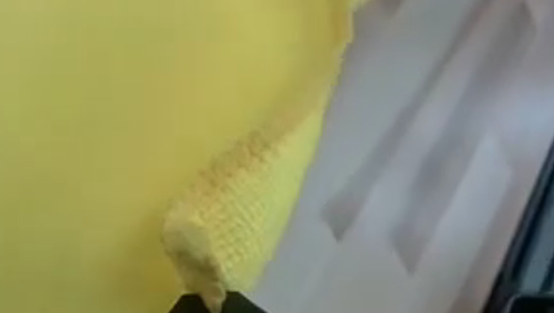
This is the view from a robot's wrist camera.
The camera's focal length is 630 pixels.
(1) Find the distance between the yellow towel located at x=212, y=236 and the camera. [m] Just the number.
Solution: 0.109
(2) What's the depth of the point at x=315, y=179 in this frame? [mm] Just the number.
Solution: 248
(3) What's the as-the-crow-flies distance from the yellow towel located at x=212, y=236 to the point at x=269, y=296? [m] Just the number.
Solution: 0.116
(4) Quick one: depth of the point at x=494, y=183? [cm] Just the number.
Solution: 35.6
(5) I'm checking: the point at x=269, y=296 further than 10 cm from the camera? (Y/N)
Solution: Y
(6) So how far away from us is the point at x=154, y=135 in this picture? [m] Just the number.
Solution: 0.181
